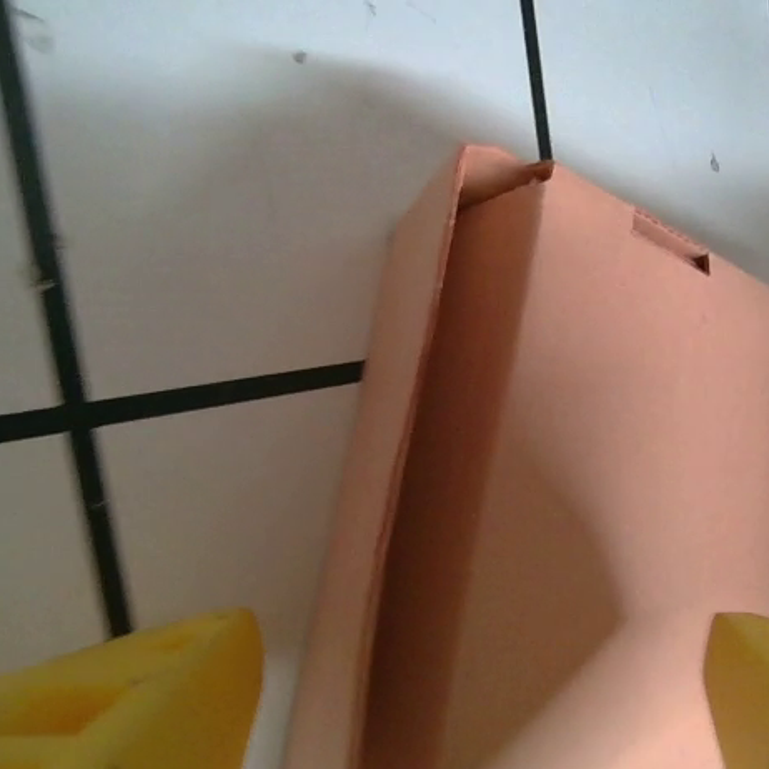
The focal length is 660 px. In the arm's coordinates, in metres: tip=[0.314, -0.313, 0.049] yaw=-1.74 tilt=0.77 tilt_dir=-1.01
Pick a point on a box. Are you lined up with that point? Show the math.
Box: pixel (610, 500)
Going straight down, the gripper lands at: (482, 642)
Error right in the picture ≈ 0.020 m
Error up in the picture ≈ 0.020 m
Picture right, in the arm's axes = (cos(yaw), sin(yaw)) = (cos(-1.74), sin(-1.74)) = (-0.168, -0.986)
Picture up, in the arm's axes = (-sin(yaw), cos(yaw)) = (0.986, -0.168)
Move = error right × picture right + error up × picture up = 0.020 × (-0.168, -0.986) + 0.020 × (0.986, -0.168) = (0.016, -0.023) m
Target = tip + move = (0.314, -0.313) + (0.016, -0.023) = (0.330, -0.336) m
Length of the move = √(0.016² + (-0.023)²) = 0.028 m
Lined up (within 0.02 m)? 0.028 ≥ 0.02, so no
